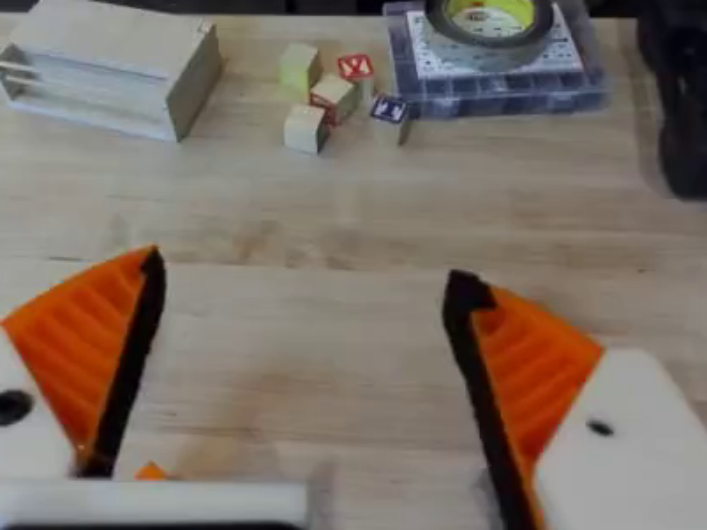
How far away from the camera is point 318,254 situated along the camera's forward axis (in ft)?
1.699

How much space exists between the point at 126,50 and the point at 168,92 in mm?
75

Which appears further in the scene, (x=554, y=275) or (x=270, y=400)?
(x=554, y=275)

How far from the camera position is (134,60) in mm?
560

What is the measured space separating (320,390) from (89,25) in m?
0.408

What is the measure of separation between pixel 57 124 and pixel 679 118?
0.546 meters

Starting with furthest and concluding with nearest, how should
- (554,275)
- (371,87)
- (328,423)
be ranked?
(371,87) > (554,275) > (328,423)

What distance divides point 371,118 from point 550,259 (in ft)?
0.618

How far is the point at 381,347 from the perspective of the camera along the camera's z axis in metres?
0.477

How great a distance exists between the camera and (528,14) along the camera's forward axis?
0.602m

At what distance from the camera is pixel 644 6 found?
0.631 metres

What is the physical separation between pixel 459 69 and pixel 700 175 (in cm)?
21.2

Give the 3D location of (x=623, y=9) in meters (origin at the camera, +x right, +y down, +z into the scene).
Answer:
(0.837, -0.801, 2.062)

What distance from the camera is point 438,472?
433 millimetres

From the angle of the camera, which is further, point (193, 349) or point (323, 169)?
point (323, 169)

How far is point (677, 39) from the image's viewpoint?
0.586 meters

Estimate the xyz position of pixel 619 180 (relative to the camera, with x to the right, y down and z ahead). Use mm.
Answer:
(223, -72, 563)

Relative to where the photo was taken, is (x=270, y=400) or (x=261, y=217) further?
(x=261, y=217)

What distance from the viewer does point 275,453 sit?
435mm

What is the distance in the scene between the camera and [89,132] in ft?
1.907

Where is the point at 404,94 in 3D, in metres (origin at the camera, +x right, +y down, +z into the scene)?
(0.045, -0.152, 0.572)

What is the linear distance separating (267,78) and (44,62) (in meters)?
0.211

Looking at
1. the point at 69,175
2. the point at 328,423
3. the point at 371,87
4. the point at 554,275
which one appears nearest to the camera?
the point at 328,423
